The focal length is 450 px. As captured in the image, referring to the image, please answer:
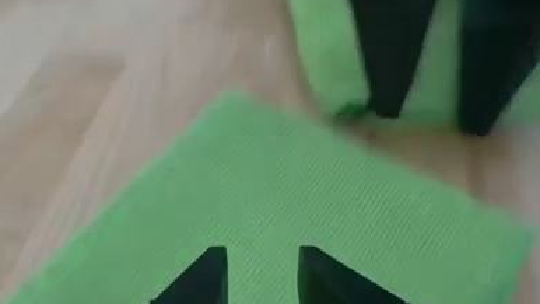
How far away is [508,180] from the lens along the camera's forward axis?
9.04 inches

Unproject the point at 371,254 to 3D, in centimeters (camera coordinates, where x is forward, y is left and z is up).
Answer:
(18.7, -4.1, -4.2)

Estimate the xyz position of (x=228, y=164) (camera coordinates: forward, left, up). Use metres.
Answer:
(0.219, 0.020, -0.006)

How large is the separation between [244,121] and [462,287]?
0.417 ft

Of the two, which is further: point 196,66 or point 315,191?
point 196,66

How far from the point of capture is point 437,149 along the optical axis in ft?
0.78

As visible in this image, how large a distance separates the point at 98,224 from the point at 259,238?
0.07 meters

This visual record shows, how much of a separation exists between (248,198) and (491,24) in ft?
0.42

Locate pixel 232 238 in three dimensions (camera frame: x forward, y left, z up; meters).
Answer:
(0.191, 0.016, -0.037)

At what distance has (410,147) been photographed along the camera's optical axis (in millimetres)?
238

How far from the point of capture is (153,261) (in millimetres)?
180

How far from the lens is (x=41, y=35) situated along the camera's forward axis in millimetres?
275

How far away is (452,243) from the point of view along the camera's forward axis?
0.644 feet

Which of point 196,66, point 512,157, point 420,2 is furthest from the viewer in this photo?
point 196,66

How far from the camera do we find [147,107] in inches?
9.49

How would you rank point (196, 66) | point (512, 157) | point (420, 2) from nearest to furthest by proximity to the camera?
point (420, 2) → point (512, 157) → point (196, 66)

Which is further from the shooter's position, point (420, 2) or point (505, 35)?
point (505, 35)

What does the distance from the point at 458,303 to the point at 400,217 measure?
42 millimetres

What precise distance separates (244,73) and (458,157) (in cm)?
12.3

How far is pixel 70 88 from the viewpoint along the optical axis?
0.24m

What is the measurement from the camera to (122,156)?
0.22m
